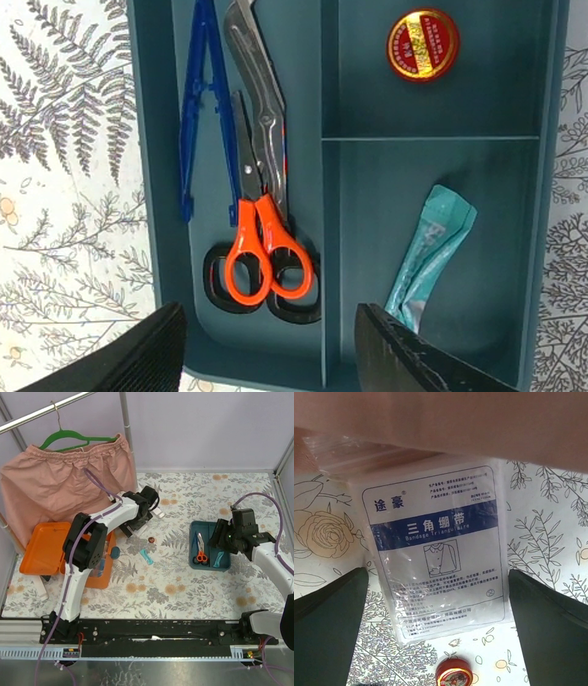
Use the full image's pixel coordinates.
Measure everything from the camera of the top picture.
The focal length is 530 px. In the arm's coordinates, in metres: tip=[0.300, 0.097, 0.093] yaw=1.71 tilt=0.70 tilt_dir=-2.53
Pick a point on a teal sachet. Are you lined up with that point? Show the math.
Teal sachet: pixel (428, 254)
Going straight down, the gripper lands at: (342, 245)
Gap right in the image ≈ 0.035 m
Gap up in the image ≈ 0.000 m
Image right, in the arm's axes = (cos(yaw), sin(yaw)) = (cos(1.71), sin(1.71)) = (-0.139, 0.990)
Image up, in the arm's axes = (-sin(yaw), cos(yaw)) = (-0.990, -0.139)
Move = gap right × image right + gap up × image up = 0.035 × (-0.139, 0.990) + 0.000 × (-0.990, -0.139) = (-0.005, 0.035) m
Goal = tip + move = (0.300, 0.097) + (-0.005, 0.035) = (0.295, 0.132) m
Length of the move = √((-0.005)² + 0.035²) = 0.035 m
Lined up (within 0.02 m)? 0.035 ≥ 0.02, so no
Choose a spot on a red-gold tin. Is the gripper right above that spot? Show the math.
Red-gold tin: pixel (423, 45)
Going straight down, the gripper lands at: (342, 245)
Gap right in the image ≈ 0.029 m
Gap up in the image ≈ 0.078 m
Image right, in the arm's axes = (cos(yaw), sin(yaw)) = (cos(1.71), sin(1.71)) = (-0.139, 0.990)
Image up, in the arm's axes = (-sin(yaw), cos(yaw)) = (-0.990, -0.139)
Move = gap right × image right + gap up × image up = 0.029 × (-0.139, 0.990) + 0.078 × (-0.990, -0.139) = (-0.081, 0.018) m
Goal = tip + move = (0.300, 0.097) + (-0.081, 0.018) = (0.219, 0.115) m
Length of the move = √((-0.081)² + 0.018²) = 0.083 m
Lined up (within 0.02 m)? 0.083 ≥ 0.02, so no
